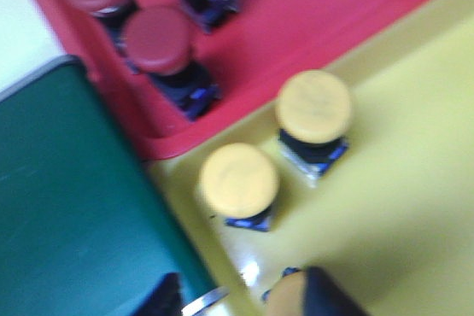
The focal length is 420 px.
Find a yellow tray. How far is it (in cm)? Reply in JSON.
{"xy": [409, 220], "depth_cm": 26.6}
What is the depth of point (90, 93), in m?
0.237
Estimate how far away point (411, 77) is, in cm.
28.6
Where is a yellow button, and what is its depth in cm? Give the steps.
Pixel: (314, 112)
Edges: (276, 107), (351, 107)
Size in the image = 351 − 276 = 75 px
True size ≈ 3.7 cm
Depth = focal length × true size / size in the image = 420 × 3.7 / 75 = 20.7 cm
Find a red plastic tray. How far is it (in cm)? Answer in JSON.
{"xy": [283, 34], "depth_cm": 30.0}
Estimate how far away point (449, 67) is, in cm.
28.5
